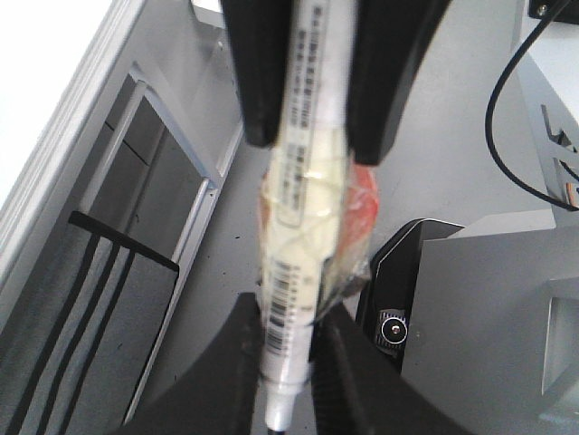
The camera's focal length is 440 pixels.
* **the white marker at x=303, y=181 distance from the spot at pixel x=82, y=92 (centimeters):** 25.7
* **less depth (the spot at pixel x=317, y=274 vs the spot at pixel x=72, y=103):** spot at pixel x=317, y=274
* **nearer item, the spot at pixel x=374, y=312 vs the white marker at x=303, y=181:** white marker at x=303, y=181
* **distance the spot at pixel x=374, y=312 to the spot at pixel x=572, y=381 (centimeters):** 57.0
